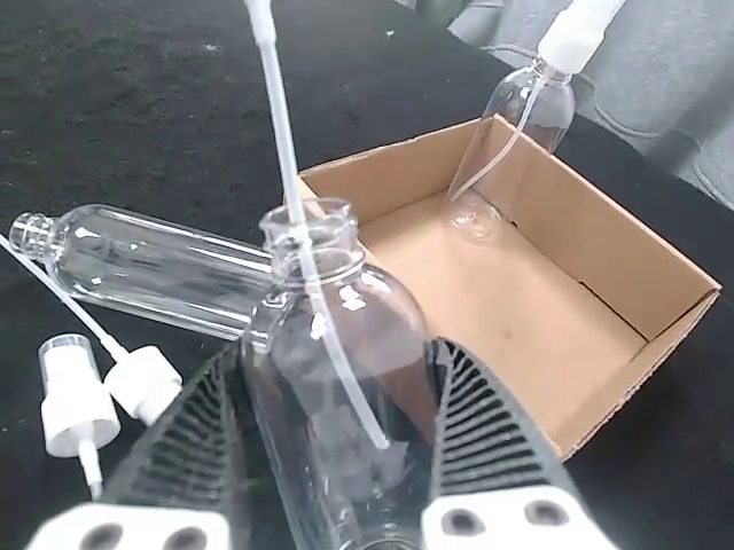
The 3D distance between pixel (132, 146) and pixel (280, 300) comes to 24 centimeters.
The z-distance from the camera to pixel (521, 63) is 64 centimeters.
Relative to the camera, pixel (373, 434) sits at a depth of 11 centimeters.
As the crow flies, pixel (114, 488) to pixel (521, 63) is 67 centimeters.
In the real scene, pixel (373, 434) and pixel (335, 180) are separated by 17 centimeters, point to point.
In this image, the depth of pixel (132, 146) is roughly 31 centimeters.
Pixel (335, 180) sits 26 centimeters from the camera.
In camera coordinates, pixel (218, 196) has a depth of 29 centimeters.
